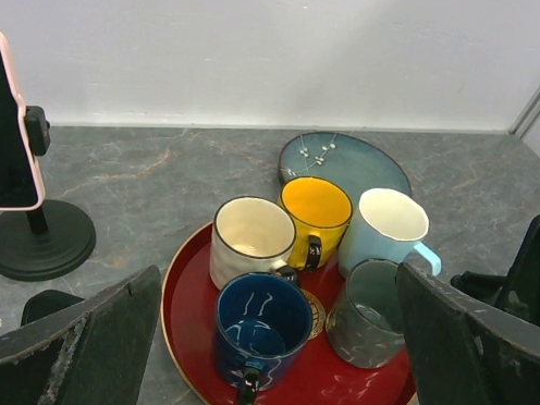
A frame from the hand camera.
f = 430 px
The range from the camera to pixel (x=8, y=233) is 47.1 cm.
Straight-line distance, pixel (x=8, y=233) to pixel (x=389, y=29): 63.2 cm.
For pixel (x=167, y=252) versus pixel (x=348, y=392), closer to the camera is pixel (x=348, y=392).
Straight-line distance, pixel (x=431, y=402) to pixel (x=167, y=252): 43.8 cm.
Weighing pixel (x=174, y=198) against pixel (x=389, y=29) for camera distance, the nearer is pixel (x=174, y=198).
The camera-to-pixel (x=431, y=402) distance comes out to 11.1 cm.
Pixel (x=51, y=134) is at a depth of 62.8 cm.
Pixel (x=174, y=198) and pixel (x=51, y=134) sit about 21.3 cm from each other.
